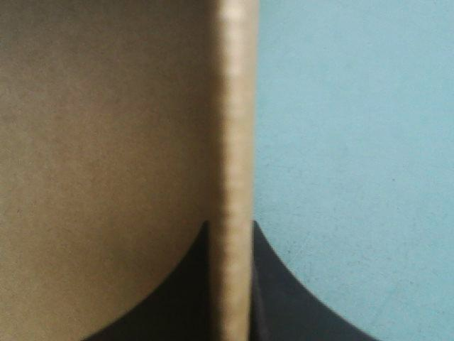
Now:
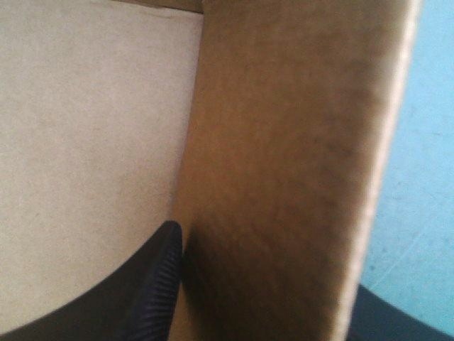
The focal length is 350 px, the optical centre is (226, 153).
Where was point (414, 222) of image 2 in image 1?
[313, 231]
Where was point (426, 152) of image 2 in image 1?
[315, 198]
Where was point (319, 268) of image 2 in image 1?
on the gripper
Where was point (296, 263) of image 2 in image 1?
on the gripper
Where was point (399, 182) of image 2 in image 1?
[305, 212]
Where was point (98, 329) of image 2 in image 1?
on the gripper
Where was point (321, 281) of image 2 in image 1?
on the gripper
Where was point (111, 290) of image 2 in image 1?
on the gripper
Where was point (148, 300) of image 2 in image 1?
on the gripper
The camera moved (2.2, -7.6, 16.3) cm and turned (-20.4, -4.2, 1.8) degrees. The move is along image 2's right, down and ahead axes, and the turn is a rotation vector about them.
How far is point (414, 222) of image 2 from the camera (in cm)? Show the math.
In image 1: (313, 231)
Lens distortion: small
With the camera's turn undone = (313, 231) rotated by (20.4, 4.2, -1.8) degrees = (340, 102)
Parallax in y = 102 − 222 = -120 px
Pixels from centre = 102 − 153 = -51 px
Depth = (focal length × move down − pixels from centre × move ahead) / parallax = (350 × (-7.6) − (-51) × 16.3) / (-120) = (-2660 − (-831.3)) / (-120) = -1828.7 / (-120) = 15.2 cm
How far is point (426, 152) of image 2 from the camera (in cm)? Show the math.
In image 1: (315, 198)
Lens distortion: small
With the camera's turn undone = (315, 198) rotated by (20.4, 4.2, -1.8) degrees = (345, 68)
Parallax in y = 68 − 152 = -84 px
Pixels from centre = 68 − 153 = -85 px
Depth = (focal length × move down − pixels from centre × move ahead) / parallax = (350 × (-7.6) − (-85) × 16.3) / (-84) = (-2660 − (-1385.5)) / (-84) = -1274.5 / (-84) = 15.2 cm
